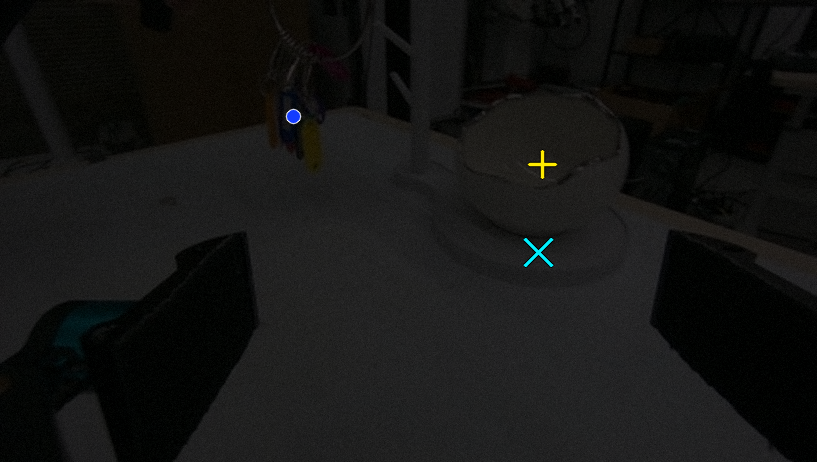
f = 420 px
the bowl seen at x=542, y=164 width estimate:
12.6 cm
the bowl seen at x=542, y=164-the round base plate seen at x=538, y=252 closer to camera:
the round base plate
